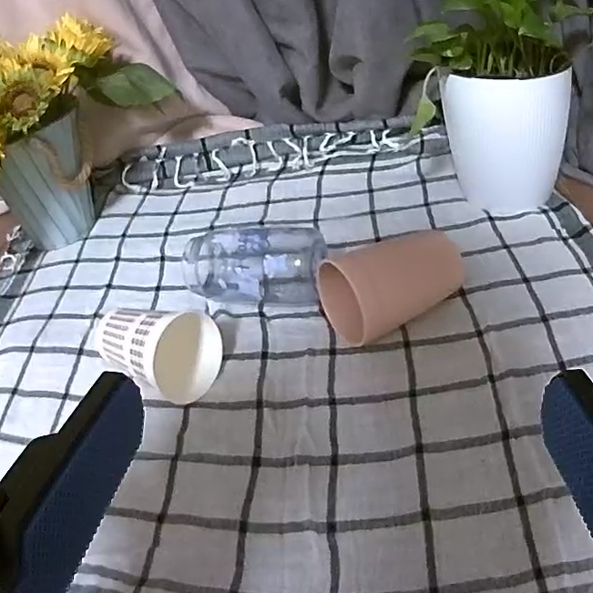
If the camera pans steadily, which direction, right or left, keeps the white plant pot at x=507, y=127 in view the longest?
right
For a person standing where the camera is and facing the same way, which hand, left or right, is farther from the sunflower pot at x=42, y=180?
right
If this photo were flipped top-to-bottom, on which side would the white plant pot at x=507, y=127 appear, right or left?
right
